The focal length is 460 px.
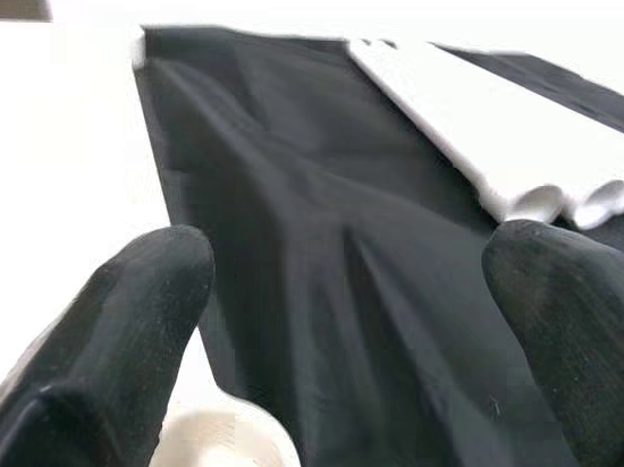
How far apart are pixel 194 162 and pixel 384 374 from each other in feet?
0.711

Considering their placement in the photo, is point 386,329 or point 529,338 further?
point 386,329

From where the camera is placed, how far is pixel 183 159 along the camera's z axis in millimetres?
350

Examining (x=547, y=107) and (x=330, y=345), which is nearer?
(x=330, y=345)

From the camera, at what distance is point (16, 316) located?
0.209 m

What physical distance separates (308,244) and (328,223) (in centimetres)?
2.8

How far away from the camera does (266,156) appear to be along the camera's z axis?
1.198ft

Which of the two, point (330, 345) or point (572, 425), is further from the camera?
point (330, 345)

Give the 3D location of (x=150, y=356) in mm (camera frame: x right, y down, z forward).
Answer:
(-24, 18, 68)

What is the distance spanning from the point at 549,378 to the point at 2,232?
0.281m

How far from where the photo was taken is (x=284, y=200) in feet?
1.030

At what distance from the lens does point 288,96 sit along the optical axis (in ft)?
1.566

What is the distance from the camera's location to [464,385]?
20.8cm

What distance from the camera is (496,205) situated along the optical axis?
347 mm

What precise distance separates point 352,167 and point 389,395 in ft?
0.696

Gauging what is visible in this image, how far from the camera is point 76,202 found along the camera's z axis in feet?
0.930

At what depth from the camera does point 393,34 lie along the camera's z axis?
0.720 metres

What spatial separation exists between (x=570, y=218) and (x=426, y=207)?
121mm

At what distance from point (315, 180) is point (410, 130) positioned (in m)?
0.165

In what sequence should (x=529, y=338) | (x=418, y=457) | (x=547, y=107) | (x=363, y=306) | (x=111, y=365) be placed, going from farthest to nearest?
1. (x=547, y=107)
2. (x=363, y=306)
3. (x=418, y=457)
4. (x=529, y=338)
5. (x=111, y=365)

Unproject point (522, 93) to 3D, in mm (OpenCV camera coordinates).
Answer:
(253, -169, 550)

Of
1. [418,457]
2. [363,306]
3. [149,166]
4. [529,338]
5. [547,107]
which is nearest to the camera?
[529,338]

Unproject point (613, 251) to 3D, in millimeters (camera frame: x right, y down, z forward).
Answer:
(47, 3, 72)
